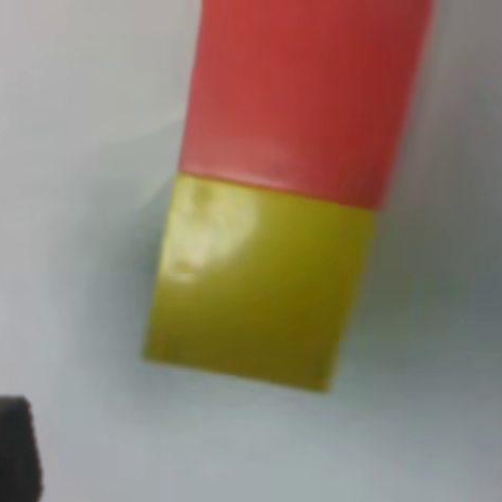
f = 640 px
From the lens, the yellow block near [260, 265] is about 5.0 in away.
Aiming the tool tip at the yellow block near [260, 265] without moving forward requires 0.2 in to the left and 0.9 in up.
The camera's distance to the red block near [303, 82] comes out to 4.8 in.
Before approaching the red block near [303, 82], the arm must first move 0.1 in to the right and 2.3 in up.
